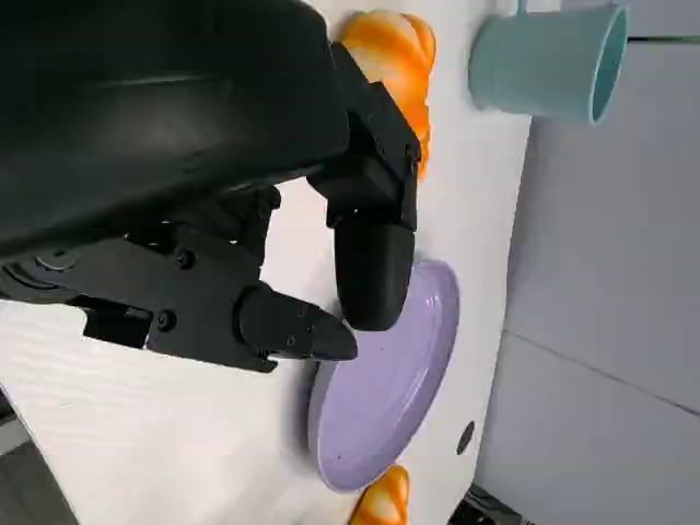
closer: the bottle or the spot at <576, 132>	Bottle not found
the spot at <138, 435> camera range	8.0 in
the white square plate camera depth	White square plate not visible
